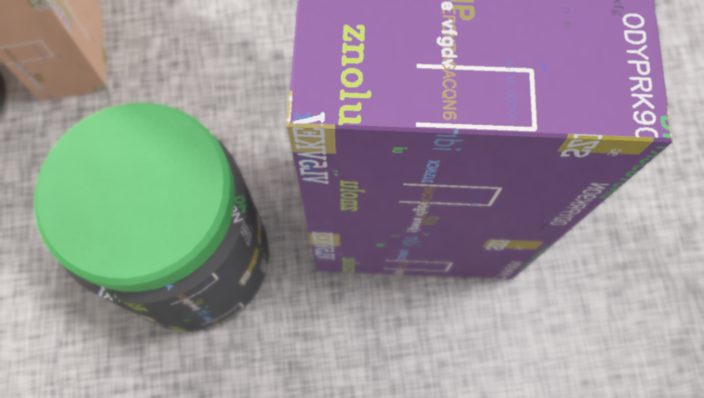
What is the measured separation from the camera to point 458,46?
17.1cm

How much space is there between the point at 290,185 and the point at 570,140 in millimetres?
194

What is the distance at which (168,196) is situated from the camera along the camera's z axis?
0.226 m

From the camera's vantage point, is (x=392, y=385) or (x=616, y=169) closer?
(x=616, y=169)

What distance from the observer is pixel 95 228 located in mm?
222

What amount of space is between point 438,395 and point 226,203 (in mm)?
146

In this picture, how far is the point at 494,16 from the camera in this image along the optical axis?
17.4 centimetres

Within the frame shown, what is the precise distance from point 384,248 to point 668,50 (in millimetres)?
214

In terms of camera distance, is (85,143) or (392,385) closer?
(85,143)

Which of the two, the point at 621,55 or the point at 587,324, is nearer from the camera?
the point at 621,55

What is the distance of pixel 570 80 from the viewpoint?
0.551 feet

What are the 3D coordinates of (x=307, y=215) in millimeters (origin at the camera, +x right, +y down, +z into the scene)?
(-16, 6, 235)

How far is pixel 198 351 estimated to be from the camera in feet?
1.018

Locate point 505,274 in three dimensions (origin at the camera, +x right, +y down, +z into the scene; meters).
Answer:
(0.073, 0.036, 0.311)

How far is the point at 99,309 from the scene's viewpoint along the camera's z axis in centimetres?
31.6

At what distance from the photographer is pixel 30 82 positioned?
0.333 metres

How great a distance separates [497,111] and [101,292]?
0.154 metres
